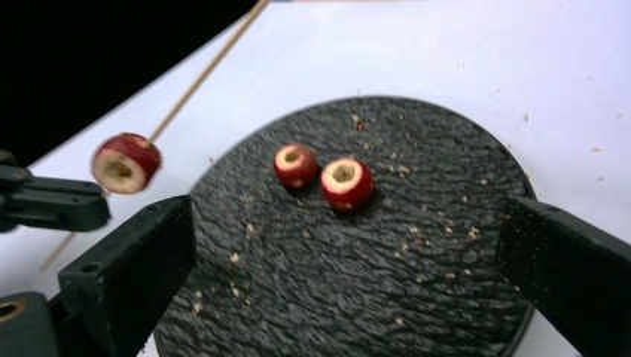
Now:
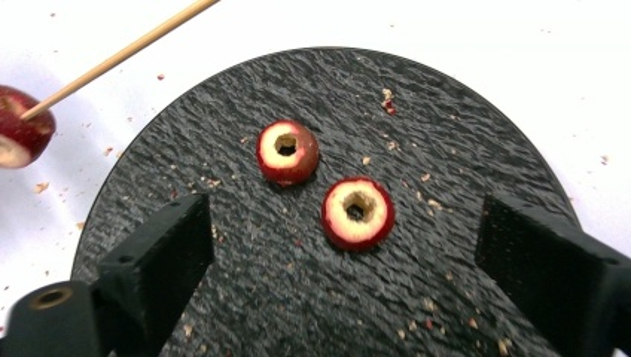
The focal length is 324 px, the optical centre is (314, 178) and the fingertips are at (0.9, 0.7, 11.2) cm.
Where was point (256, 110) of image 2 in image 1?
[273, 151]
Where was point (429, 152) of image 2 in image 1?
[392, 142]
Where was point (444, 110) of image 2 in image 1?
[395, 116]
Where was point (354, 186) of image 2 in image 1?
[338, 162]
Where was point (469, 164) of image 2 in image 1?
[421, 139]
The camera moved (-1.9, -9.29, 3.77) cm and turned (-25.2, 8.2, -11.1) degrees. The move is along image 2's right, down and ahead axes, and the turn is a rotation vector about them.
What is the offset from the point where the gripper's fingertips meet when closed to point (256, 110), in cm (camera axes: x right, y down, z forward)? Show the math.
Match in image 1: (273, 151)
Lens distortion: small
With the camera's turn undone = (273, 151) rotated by (25.2, -8.2, 11.1) degrees = (237, -26)
Disparity in y = -26 - 110 = -136 px
Pixels from centre = -26 - 178 = -204 px
Depth = (focal length * move down - pixels from centre * move ahead) / disparity = (324 * (-9.29) - (-204) * 3.77) / (-136) = (-3009.96 - (-769.08)) / (-136) = -2240.88 / (-136) = 16.5 cm
Right of the camera = (x - centre x) * depth / focal length = (256 - 314) * 16.5 / 324 = -3.0 cm
Down from the camera = (y - centre y) * depth / focal length = (110 - 178) * 16.5 / 324 = -3.5 cm
Offset = (right, down, depth) - fingertips = (-3.0, -3.5, 16.5) - (0.9, 0.7, 11.2) = (-3.9, -4.2, 5.3) cm
Is that point where the fingertips would close? no
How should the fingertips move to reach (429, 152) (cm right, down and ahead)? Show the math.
Match in image 1: (392, 142)
Lens distortion: small
With the camera's turn undone = (392, 142) rotated by (25.2, -8.2, 11.1) degrees = (373, -2)
Disparity in y = -2 - 152 = -154 px
Pixels from centre = -2 - 178 = -180 px
Depth = (focal length * move down - pixels from centre * move ahead) / disparity = (324 * (-9.29) - (-180) * 3.77) / (-154) = (-3009.96 - (-678.6)) / (-154) = -2331.36 / (-154) = 15.1 cm
Right of the camera = (x - centre x) * depth / focal length = (429 - 314) * 15.1 / 324 = 5.4 cm
Down from the camera = (y - centre y) * depth / focal length = (152 - 178) * 15.1 / 324 = -1.2 cm
Offset = (right, down, depth) - fingertips = (5.4, -1.2, 15.1) - (0.9, 0.7, 11.2) = (4.5, -1.9, 3.9) cm
Is that point where the fingertips would close? no
